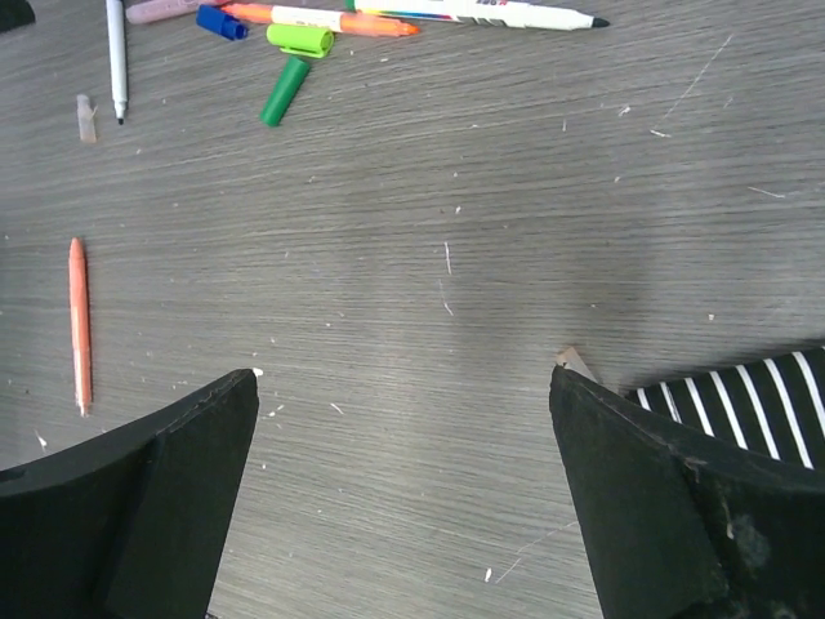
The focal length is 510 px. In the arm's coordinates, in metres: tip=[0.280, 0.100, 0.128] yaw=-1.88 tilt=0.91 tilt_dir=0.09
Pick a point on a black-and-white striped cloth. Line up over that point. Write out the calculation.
Black-and-white striped cloth: at (763, 406)
Spot straight below the gripper: (505, 339)
Gap right in the image ≈ 0.106 m
Gap up in the image ≈ -0.020 m
Image right, in the arm's axes = (cos(yaw), sin(yaw)) = (cos(-1.88), sin(-1.88)) = (-0.304, -0.953)
Image up, in the arm's axes = (-sin(yaw), cos(yaw)) = (0.953, -0.304)
Move = gap right × image right + gap up × image up = 0.106 × (-0.304, -0.953) + (-0.020) × (0.953, -0.304) = (-0.051, -0.095) m
Goal = tip + move = (0.280, 0.100) + (-0.051, -0.095) = (0.229, 0.005) m
Length of the move = √((-0.051)² + (-0.095)²) = 0.108 m
Already lined up (within 0.02 m)? 0.108 ≥ 0.02, so no
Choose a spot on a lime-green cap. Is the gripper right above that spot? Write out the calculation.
Lime-green cap: at (311, 41)
Spot straight below the gripper: (505, 339)
Gap right in the image ≈ -0.105 m
Gap up in the image ≈ 0.161 m
Image right, in the arm's axes = (cos(yaw), sin(yaw)) = (cos(-1.88), sin(-1.88)) = (-0.304, -0.953)
Image up, in the arm's axes = (-sin(yaw), cos(yaw)) = (0.953, -0.304)
Move = gap right × image right + gap up × image up = -0.105 × (-0.304, -0.953) + 0.161 × (0.953, -0.304) = (0.185, 0.051) m
Goal = tip + move = (0.280, 0.100) + (0.185, 0.051) = (0.465, 0.151) m
Length of the move = √(0.185² + 0.051²) = 0.192 m
Lined up (within 0.02 m)? 0.192 ≥ 0.02, so no
